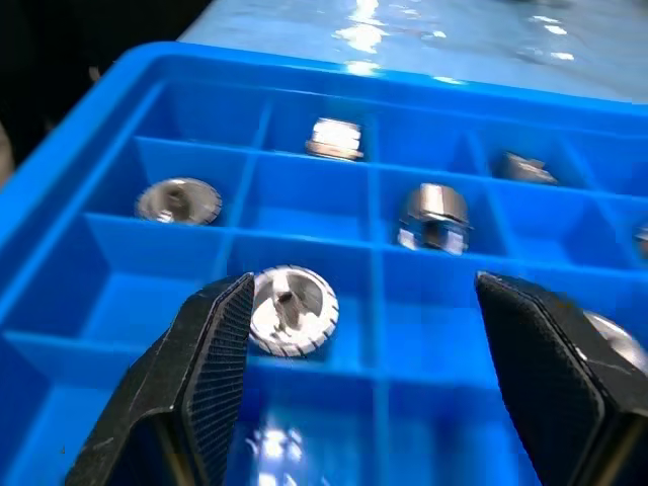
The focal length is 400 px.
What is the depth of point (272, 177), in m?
0.18
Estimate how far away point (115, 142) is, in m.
0.16
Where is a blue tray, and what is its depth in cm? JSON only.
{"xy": [176, 111], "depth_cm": 19.7}
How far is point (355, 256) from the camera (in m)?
0.15
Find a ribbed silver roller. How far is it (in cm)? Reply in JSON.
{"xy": [183, 199], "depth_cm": 16.3}
